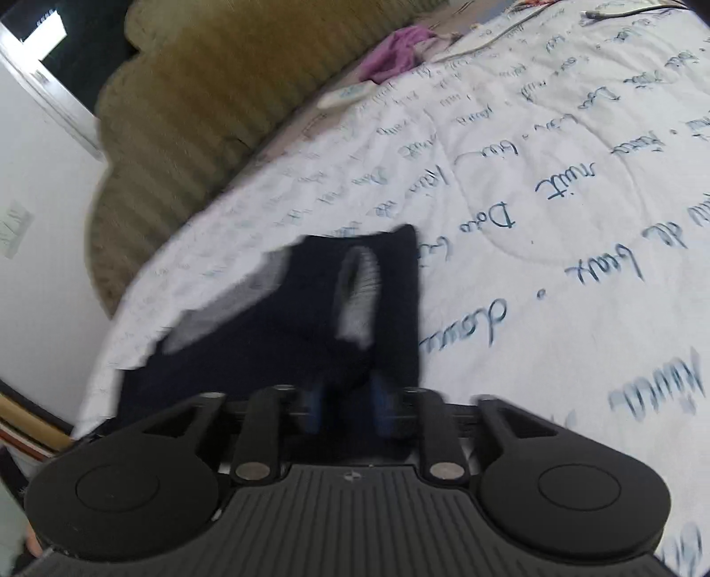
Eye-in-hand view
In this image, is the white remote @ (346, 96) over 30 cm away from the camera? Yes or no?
yes
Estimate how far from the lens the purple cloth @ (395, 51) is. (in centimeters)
58.7 cm
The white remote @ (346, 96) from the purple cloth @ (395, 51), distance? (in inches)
6.3 in
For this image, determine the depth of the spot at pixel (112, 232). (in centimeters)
79.2 cm
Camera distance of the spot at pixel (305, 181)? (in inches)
15.3 in
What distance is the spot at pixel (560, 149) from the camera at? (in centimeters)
17.8 cm
